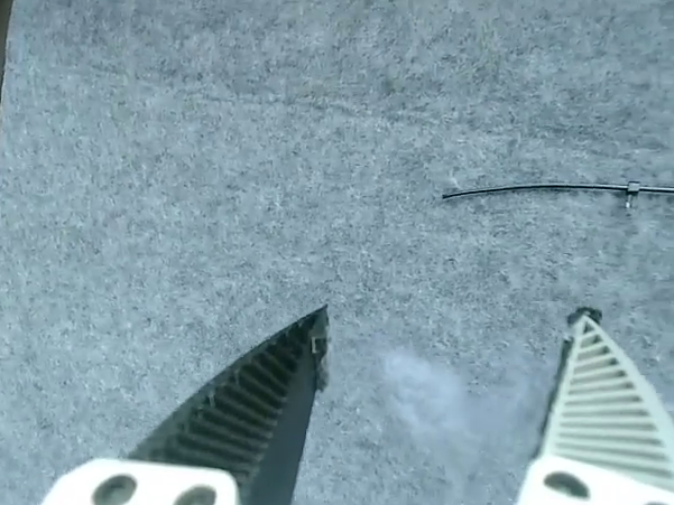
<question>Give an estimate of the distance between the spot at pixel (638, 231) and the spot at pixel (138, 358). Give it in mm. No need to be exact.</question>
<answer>About 261 millimetres.</answer>
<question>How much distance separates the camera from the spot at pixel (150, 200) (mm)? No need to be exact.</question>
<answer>About 289 millimetres.</answer>
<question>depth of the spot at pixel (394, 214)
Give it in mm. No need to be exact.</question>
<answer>About 238 millimetres.</answer>
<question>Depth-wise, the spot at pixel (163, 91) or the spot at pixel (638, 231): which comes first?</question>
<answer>The spot at pixel (638, 231).</answer>
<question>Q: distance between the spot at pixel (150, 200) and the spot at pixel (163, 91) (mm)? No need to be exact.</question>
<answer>About 62 millimetres.</answer>
